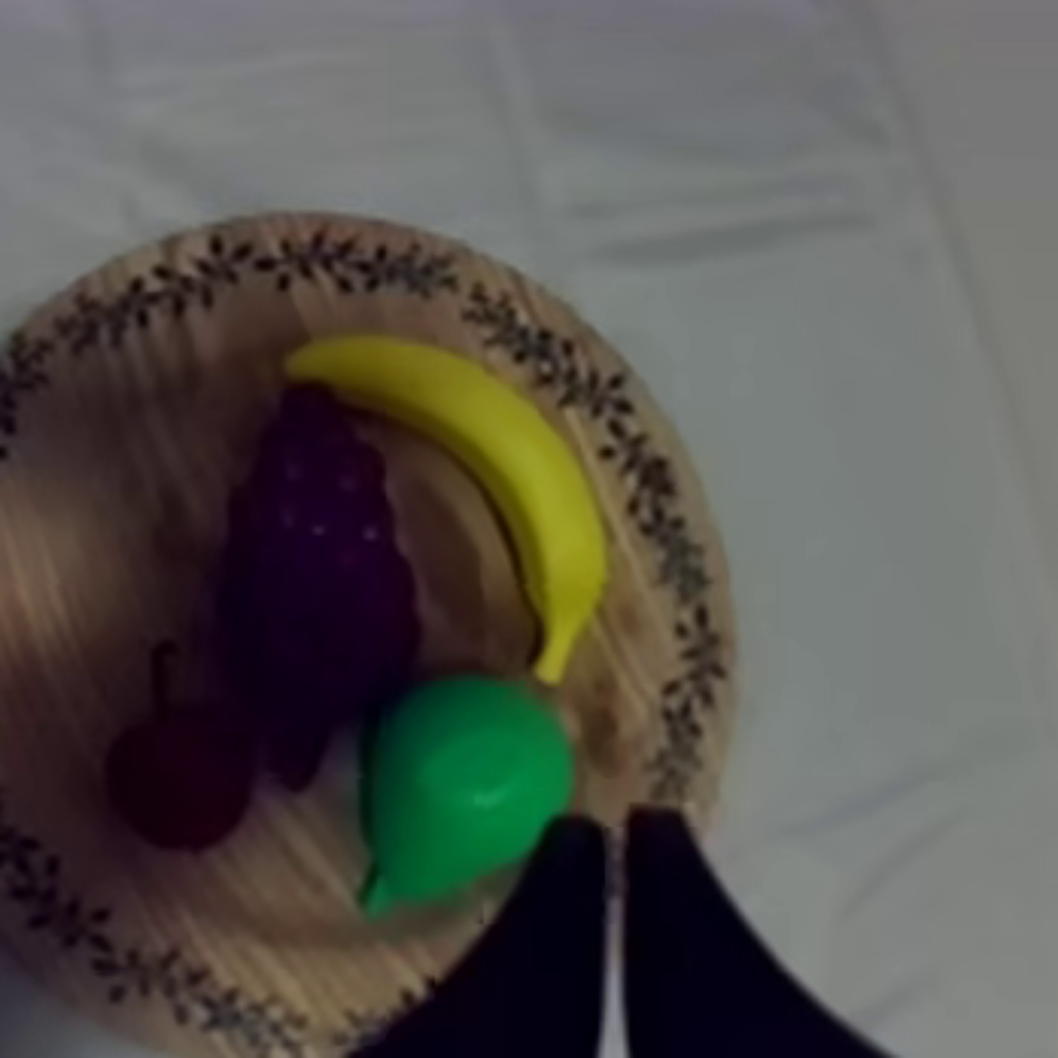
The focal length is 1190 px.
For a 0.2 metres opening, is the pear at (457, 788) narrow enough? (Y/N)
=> Y
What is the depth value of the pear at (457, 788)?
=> 35.6 centimetres
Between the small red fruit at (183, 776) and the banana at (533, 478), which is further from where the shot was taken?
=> the banana
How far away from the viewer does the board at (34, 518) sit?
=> 35.0 centimetres
